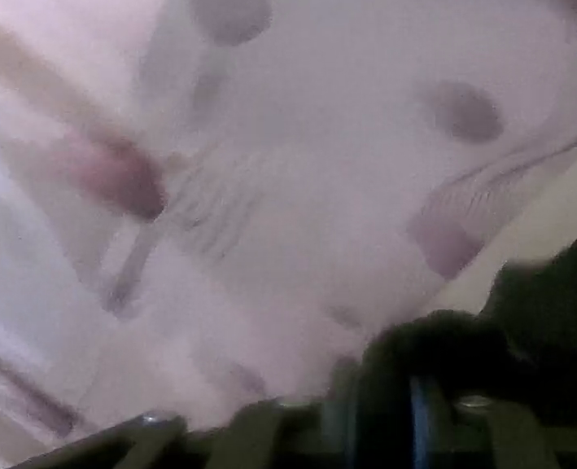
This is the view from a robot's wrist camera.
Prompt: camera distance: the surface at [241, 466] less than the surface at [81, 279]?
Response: yes

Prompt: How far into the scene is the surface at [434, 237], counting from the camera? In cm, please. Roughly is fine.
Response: 60

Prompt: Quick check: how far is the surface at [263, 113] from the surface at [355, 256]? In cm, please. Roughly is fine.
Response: 18

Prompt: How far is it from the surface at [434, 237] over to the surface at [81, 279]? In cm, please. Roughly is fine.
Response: 50

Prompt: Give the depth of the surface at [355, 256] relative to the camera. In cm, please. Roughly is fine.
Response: 63

